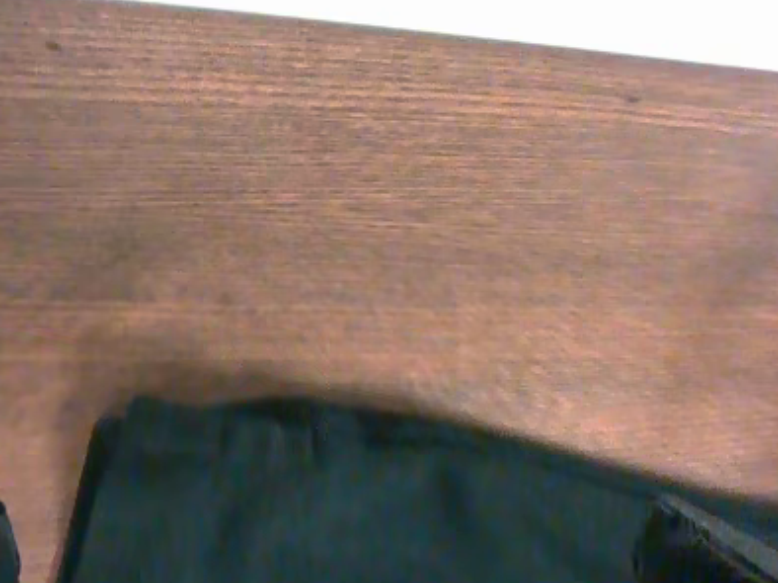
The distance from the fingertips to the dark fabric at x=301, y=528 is 3 inches.
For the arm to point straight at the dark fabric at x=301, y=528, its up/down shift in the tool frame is 2 inches down.
